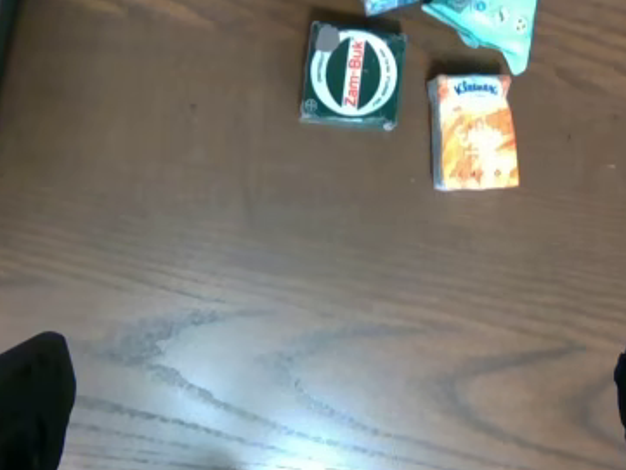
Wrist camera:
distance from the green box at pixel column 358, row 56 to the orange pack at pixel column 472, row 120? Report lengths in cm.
8.3 centimetres.
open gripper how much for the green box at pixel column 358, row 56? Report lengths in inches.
2.4 inches.
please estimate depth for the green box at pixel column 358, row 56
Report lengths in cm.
36.2 centimetres.
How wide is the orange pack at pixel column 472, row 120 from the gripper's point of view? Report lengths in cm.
5.1 centimetres.
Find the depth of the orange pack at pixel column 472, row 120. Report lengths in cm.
35.7 centimetres.
